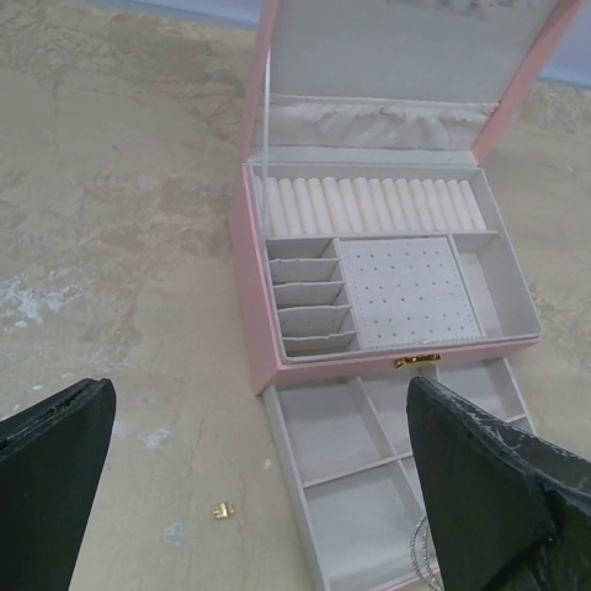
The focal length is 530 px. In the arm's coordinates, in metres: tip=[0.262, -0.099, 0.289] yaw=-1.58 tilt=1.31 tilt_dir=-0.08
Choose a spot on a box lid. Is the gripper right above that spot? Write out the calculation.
Box lid: at (409, 48)
Going straight down, the gripper lands at: (180, 499)
Offset right in the image ≈ 0.125 m
Offset up in the image ≈ 0.298 m
Image right, in the arm's axes = (cos(yaw), sin(yaw)) = (cos(-1.58), sin(-1.58)) = (-0.009, -1.000)
Image up, in the arm's axes = (-sin(yaw), cos(yaw)) = (1.000, -0.009)
Move = offset right × image right + offset up × image up = 0.125 × (-0.009, -1.000) + 0.298 × (1.000, -0.009) = (0.297, -0.128) m
Goal = tip + move = (0.262, -0.099) + (0.297, -0.128) = (0.559, -0.227) m
Distance to move = √(0.297² + (-0.128)²) = 0.323 m
Lined up (within 0.02 m)? 0.323 ≥ 0.02, so no
